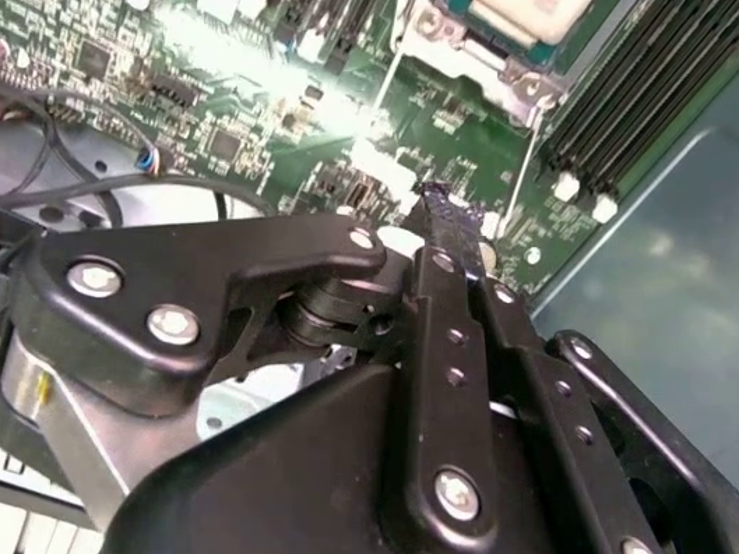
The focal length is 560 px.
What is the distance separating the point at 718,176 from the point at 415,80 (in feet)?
0.393

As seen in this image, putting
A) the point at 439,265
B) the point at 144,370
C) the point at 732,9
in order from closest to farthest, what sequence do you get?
1. the point at 144,370
2. the point at 439,265
3. the point at 732,9

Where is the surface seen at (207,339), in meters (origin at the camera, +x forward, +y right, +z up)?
(0.073, -0.021, -0.008)

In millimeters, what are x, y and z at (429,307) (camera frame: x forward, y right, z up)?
(99, 11, -5)

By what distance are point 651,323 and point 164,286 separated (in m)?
0.178

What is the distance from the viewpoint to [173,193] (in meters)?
0.268

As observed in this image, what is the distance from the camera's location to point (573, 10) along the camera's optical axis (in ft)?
0.627

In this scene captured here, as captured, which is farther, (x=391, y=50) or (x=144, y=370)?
(x=391, y=50)

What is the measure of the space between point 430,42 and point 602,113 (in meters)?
0.075

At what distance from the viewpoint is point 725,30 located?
0.198m

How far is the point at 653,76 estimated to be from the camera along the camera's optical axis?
0.208 meters

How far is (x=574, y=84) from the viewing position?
21.2 cm

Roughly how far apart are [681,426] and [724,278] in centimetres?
5.1

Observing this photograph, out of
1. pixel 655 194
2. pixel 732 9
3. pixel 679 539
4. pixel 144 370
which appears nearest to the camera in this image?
pixel 144 370

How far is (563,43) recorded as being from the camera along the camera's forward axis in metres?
0.202

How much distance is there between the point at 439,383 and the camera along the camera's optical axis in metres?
0.080

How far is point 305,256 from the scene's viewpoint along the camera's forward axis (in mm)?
101

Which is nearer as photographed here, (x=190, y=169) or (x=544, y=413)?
(x=544, y=413)

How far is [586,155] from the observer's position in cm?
22.5

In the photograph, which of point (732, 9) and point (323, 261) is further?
point (732, 9)

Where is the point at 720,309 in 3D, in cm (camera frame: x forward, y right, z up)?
(17.2, 11.2, -1.0)

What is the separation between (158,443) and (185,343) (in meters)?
0.013

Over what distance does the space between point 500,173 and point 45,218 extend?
0.715 ft
